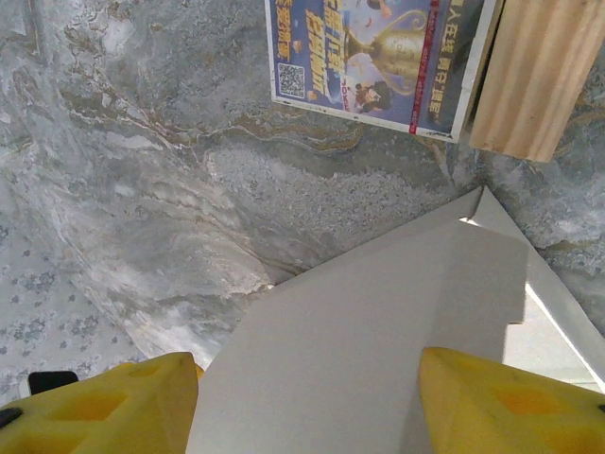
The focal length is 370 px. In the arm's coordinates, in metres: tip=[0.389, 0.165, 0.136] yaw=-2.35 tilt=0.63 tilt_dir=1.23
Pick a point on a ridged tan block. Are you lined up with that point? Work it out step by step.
Ridged tan block: at (549, 40)
Going straight down, the gripper lands at: (446, 163)
Offset right in the image ~ 0.023 m
Offset up in the image ~ 0.058 m
Image right, in the arm's axes = (cos(yaw), sin(yaw)) = (cos(-2.35), sin(-2.35)) = (-0.703, -0.711)
Image up, in the arm's axes = (-sin(yaw), cos(yaw)) = (0.711, -0.703)
Move = offset right * image right + offset up * image up = 0.023 * (-0.703, -0.711) + 0.058 * (0.711, -0.703) = (0.025, -0.057) m
Goal = tip + move = (0.389, 0.165) + (0.025, -0.057) = (0.414, 0.108) m
Distance to move = sqrt(0.025**2 + (-0.057)**2) = 0.062 m
Lined up (within 0.02 m)? 0.062 >= 0.02, so no
